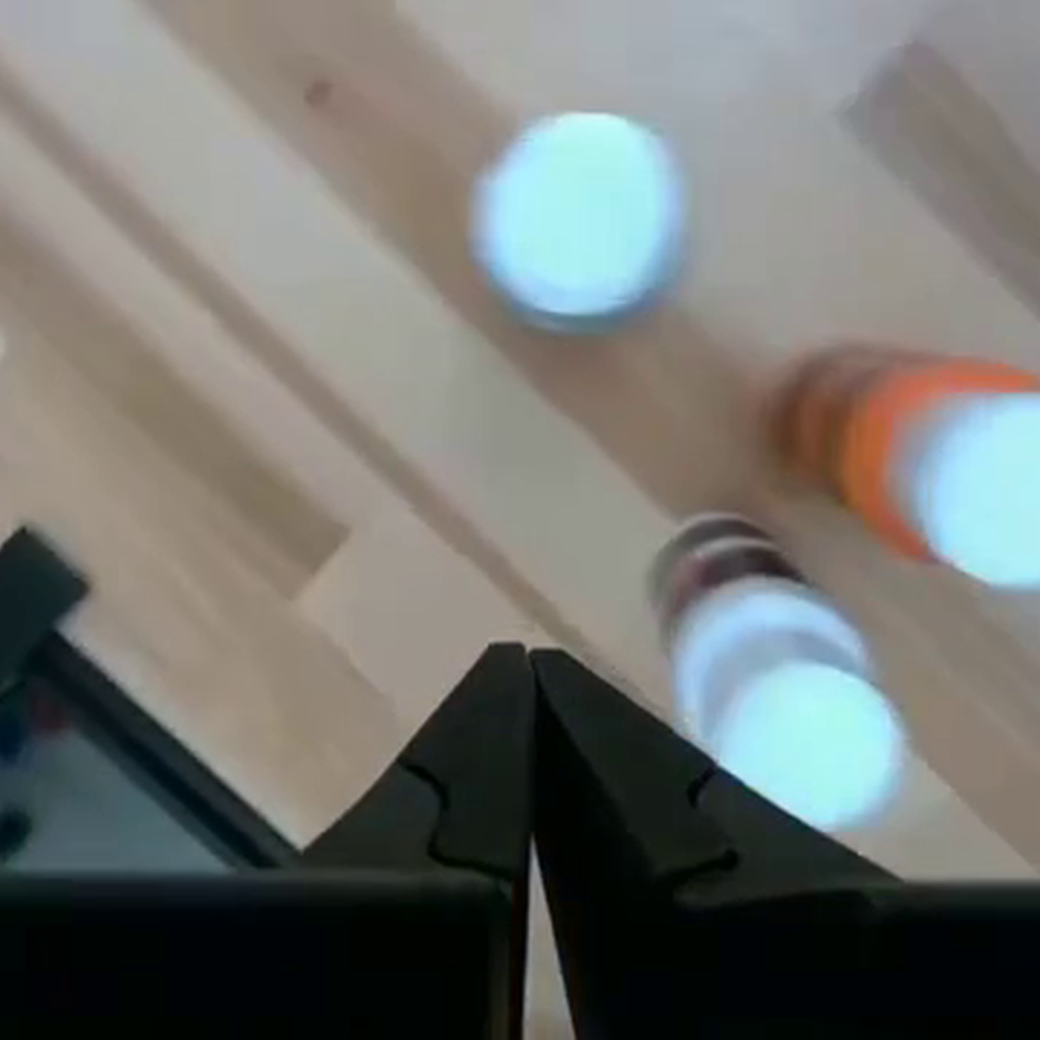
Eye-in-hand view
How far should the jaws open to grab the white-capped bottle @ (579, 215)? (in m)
0.028 m or so.
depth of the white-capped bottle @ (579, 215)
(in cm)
The camera is 12.6 cm from the white-capped bottle @ (579, 215).
